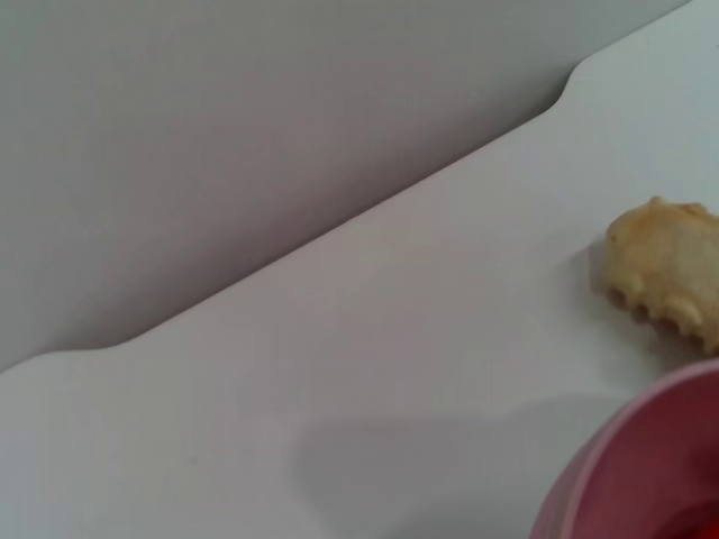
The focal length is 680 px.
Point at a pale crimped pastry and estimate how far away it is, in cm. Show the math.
Position in the image: (670, 270)
Endpoints: (657, 197), (657, 322)
Span in pixels = 322 - 197 = 125 px
Actual span ~ 6.7 cm
Distance = focal length * actual span / span in pixels = 680 * 6.7 / 125 = 36.4 cm
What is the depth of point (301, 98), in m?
0.37
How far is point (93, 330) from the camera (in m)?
0.40
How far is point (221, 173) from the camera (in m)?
0.38
